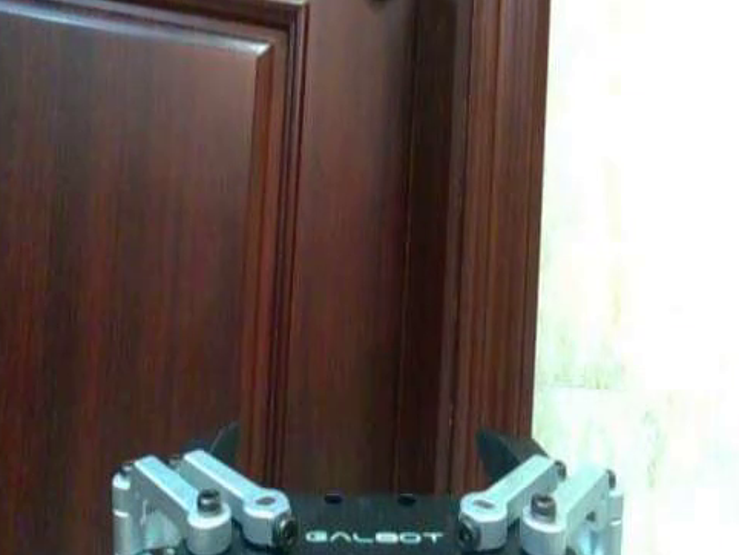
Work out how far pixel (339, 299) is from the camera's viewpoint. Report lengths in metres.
Pixel (339, 299) sits about 0.507 m away.

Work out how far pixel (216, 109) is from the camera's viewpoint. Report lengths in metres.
Pixel (216, 109) sits about 0.477 m away.

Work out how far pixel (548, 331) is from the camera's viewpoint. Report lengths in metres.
Pixel (548, 331) sits about 0.453 m away.

